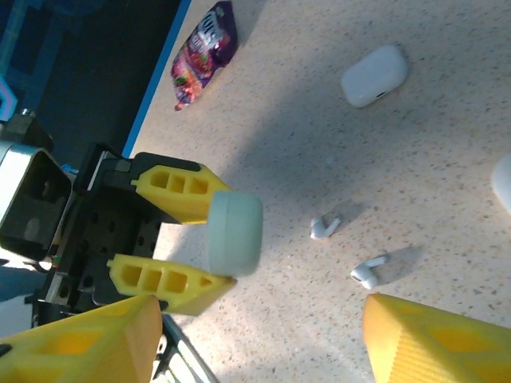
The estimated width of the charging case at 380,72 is 4 centimetres.
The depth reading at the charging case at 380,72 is 29 centimetres.
